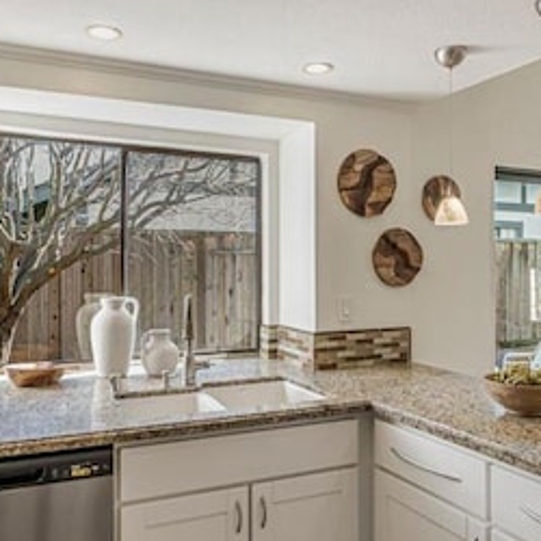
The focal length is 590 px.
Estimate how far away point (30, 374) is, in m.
2.54
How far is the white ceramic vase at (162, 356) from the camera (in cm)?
267.5
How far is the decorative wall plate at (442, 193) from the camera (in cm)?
318.4
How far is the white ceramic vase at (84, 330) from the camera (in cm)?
293.3
